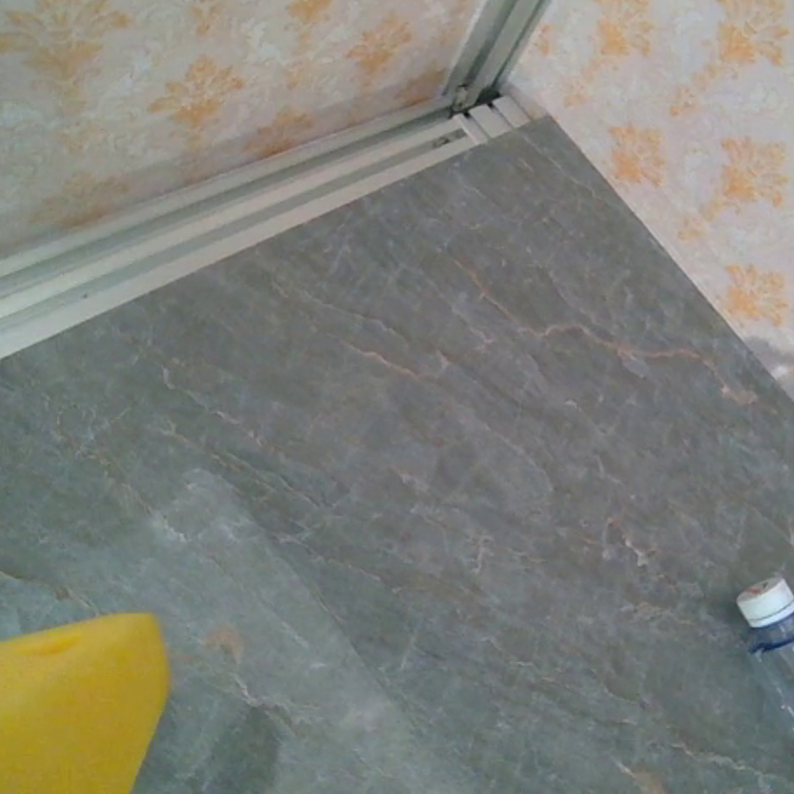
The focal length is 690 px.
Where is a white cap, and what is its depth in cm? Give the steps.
Position in the image: (768, 602)
Opposite edges: (742, 612), (790, 592)
Size in pixels = √((790 - 742)² + (612 - 592)²) = 52 px
True size ≈ 3.1 cm
Depth = focal length × true size / size in pixels = 690 × 3.1 / 52 = 41.1 cm
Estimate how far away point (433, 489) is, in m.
0.388
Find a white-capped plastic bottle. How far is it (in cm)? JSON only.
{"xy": [793, 641], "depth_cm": 39.4}
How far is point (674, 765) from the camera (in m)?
0.380
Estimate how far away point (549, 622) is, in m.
0.384
